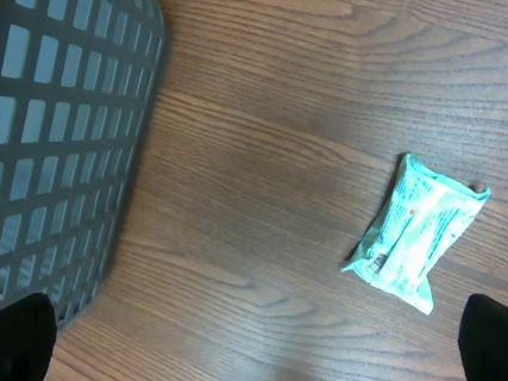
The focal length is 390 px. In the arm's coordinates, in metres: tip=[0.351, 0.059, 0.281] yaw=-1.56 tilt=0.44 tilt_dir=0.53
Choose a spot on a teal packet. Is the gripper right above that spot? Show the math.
Teal packet: at (427, 214)
Going straight down, the gripper lands at: (316, 192)
Error right in the picture: about 0.099 m
Error up in the picture: about -0.016 m
Picture right, in the arm's axes = (cos(yaw), sin(yaw)) = (cos(-1.56), sin(-1.56)) = (0.011, -1.000)
Picture up, in the arm's axes = (-sin(yaw), cos(yaw)) = (1.000, 0.011)
Move = error right * picture right + error up * picture up = 0.099 * (0.011, -1.000) + (-0.016) * (1.000, 0.011) = (-0.015, -0.099) m
New position = tip + move = (0.351, 0.059) + (-0.015, -0.099) = (0.336, -0.040) m
Distance to move = sqrt((-0.015)^2 + (-0.099)^2) = 0.100 m
Lined up (within 0.02 m)? 0.100 >= 0.02, so no
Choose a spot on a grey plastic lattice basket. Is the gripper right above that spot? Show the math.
Grey plastic lattice basket: at (23, 89)
Going straight down, the gripper lands at: (316, 192)
Error right in the picture: about -0.145 m
Error up in the picture: about 0.072 m
Picture right, in the arm's axes = (cos(yaw), sin(yaw)) = (cos(-1.56), sin(-1.56)) = (0.011, -1.000)
Picture up, in the arm's axes = (-sin(yaw), cos(yaw)) = (1.000, 0.011)
Move = error right * picture right + error up * picture up = -0.145 * (0.011, -1.000) + 0.072 * (1.000, 0.011) = (0.070, 0.146) m
New position = tip + move = (0.351, 0.059) + (0.070, 0.146) = (0.421, 0.205) m
Distance to move = sqrt(0.070^2 + 0.146^2) = 0.162 m
Lined up (within 0.02 m)? 0.162 >= 0.02, so no
